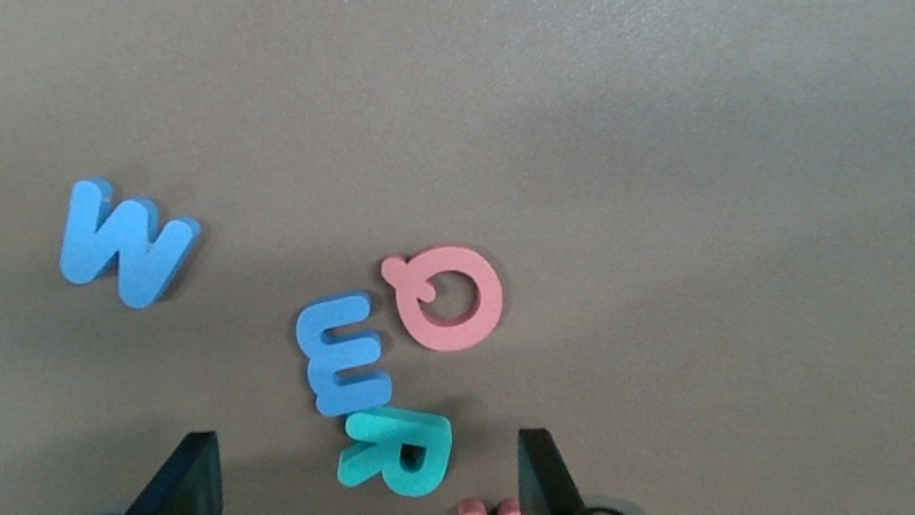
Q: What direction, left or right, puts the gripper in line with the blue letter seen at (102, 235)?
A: Left
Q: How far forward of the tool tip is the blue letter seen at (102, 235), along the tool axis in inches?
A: About 1.1 inches
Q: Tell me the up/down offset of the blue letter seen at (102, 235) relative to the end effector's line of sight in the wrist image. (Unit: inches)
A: Up 2.1 inches
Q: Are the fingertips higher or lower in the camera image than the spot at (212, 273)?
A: Lower
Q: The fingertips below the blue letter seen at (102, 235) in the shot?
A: Yes
